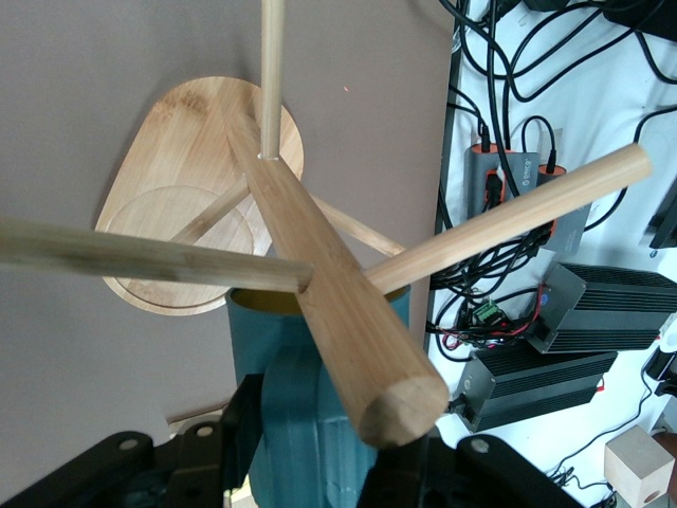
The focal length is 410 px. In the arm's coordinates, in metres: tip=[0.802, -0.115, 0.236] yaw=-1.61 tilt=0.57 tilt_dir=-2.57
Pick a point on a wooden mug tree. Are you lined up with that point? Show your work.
Wooden mug tree: pixel (394, 394)
Spot straight below the gripper: (316, 413)
Error right in the image ≈ 0.005 m
Error up in the image ≈ 0.065 m
Image right, in the arm's axes = (cos(yaw), sin(yaw)) = (cos(-1.61), sin(-1.61)) = (-0.039, -0.999)
Image up, in the arm's axes = (-sin(yaw), cos(yaw)) = (0.999, -0.039)
Move = error right · image right + error up · image up = 0.005 · (-0.039, -0.999) + 0.065 · (0.999, -0.039) = (0.065, -0.008) m
New position = tip + move = (0.802, -0.115) + (0.065, -0.008) = (0.867, -0.123) m
Length of the move = √(0.065² + (-0.008)²) = 0.065 m
Lined up (within 0.02 m)? 0.065 ≥ 0.02, so no
